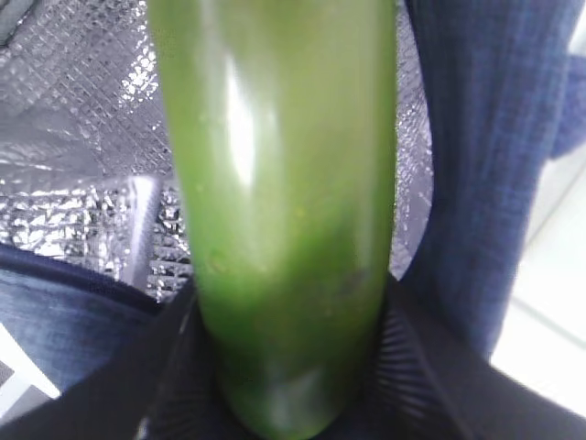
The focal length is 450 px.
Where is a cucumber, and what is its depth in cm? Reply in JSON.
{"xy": [279, 91], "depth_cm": 7.0}
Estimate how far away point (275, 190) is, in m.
0.076
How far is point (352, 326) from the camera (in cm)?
9.4
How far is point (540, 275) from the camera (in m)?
0.225
